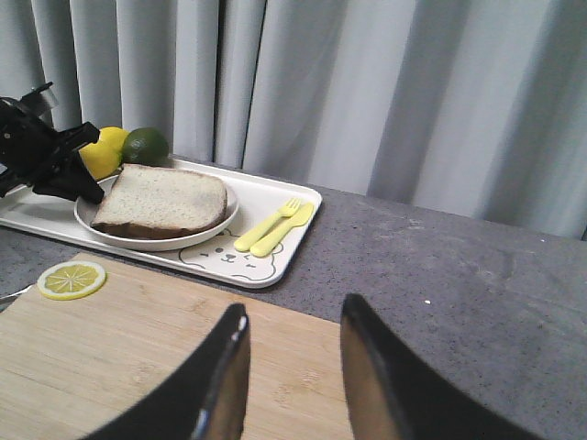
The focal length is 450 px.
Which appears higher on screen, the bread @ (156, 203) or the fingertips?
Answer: In the 2D image, the bread @ (156, 203) appears higher than the fingertips.
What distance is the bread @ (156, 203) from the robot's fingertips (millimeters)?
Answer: Close to 447 millimeters.
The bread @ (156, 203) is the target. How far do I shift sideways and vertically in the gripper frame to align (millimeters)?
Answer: Move 164 millimeters to the left and 109 millimeters down.
